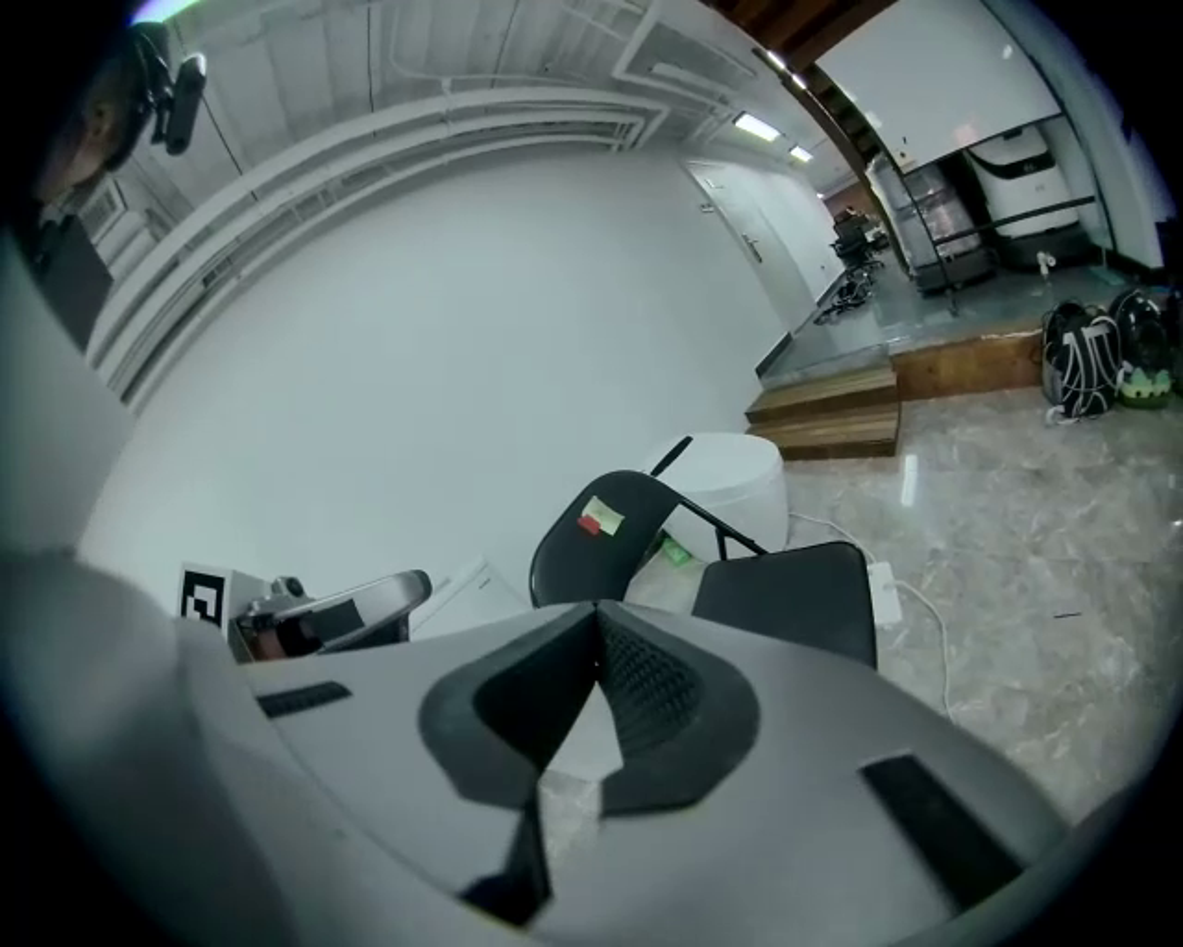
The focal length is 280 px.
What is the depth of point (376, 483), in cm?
101.5
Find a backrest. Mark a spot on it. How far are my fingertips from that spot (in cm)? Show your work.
Where the fingertips would meet: pixel (576, 597), depth ~ 10.7 cm
Backrest: pixel (594, 561), depth ~ 51.1 cm
Ahead = object depth - fingertip depth = 51.1 - 10.7 = 40.4 cm
Right of the fingertips ~ 0.7 cm
Down from the fingertips ~ 12.8 cm
Total distance = sqrt(ahead**2 + right**2 + down**2) = sqrt(40.4**2 + 0.7**2 + 12.8**2) = 42.4 cm
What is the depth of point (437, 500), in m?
1.127
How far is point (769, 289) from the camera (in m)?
2.256
